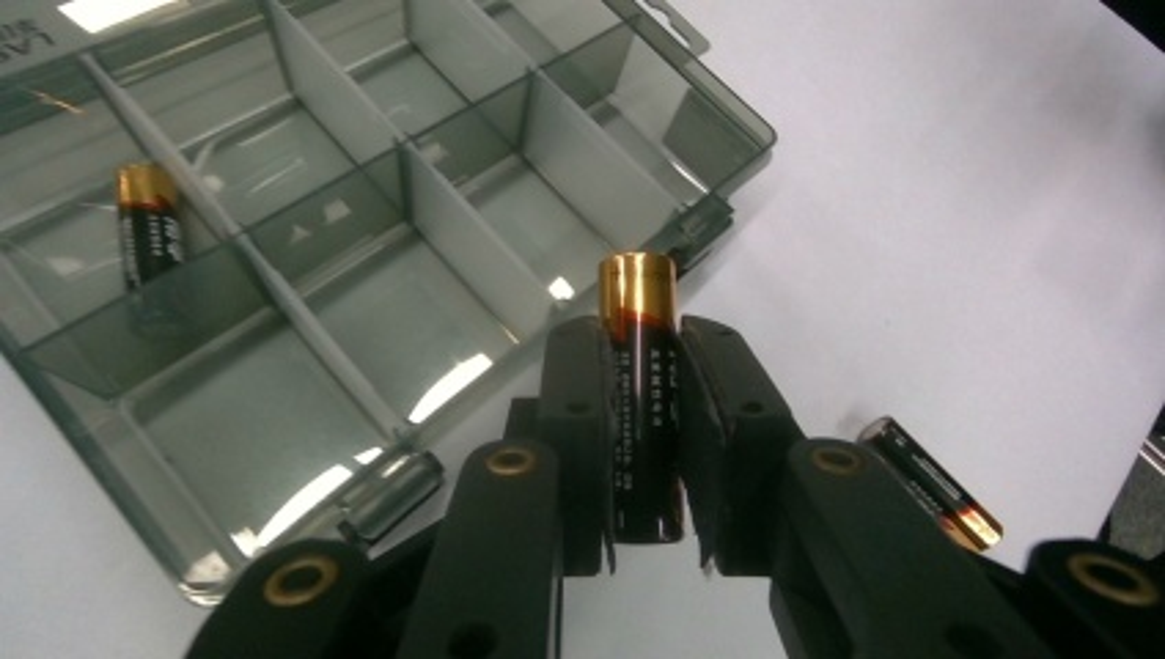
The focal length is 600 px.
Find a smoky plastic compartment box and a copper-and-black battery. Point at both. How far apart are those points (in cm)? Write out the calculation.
Smoky plastic compartment box: pixel (419, 152), depth: about 15.8 cm
Copper-and-black battery: pixel (636, 275), depth: about 10.6 cm
Gap in the image plane: about 6.5 cm
Depth gap = 15.8 - 10.6 = 5.2 cm
Distance = sqrt(gap in the image plane^2 + depth gap^2) = sqrt(6.5^2 + 5.2^2) = 8.3 cm
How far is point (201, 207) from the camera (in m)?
0.158
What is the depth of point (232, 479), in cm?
15.6
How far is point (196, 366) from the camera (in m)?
0.163
